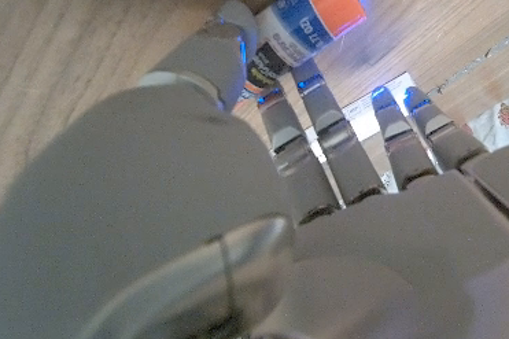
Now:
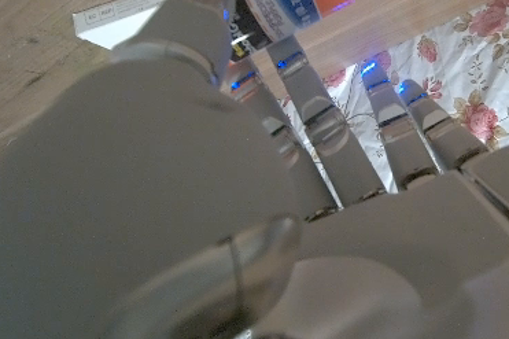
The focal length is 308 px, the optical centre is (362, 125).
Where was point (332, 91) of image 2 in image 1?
hidden
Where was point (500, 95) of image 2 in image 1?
out of view
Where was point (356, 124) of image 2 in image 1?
hidden
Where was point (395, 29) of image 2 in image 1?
[474, 107]
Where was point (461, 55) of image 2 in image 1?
out of view
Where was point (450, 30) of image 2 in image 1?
out of view
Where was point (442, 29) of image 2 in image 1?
out of view
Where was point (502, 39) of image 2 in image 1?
out of view
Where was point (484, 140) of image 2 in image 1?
out of view
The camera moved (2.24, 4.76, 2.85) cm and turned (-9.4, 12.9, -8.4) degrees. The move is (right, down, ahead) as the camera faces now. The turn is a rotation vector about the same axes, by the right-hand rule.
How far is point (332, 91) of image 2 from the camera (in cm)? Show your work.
Match in image 1: hidden, so can't triangulate
Depth: about 60.7 cm
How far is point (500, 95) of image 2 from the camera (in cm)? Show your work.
Match in image 1: out of view, so can't triangulate
Depth: about 48.3 cm
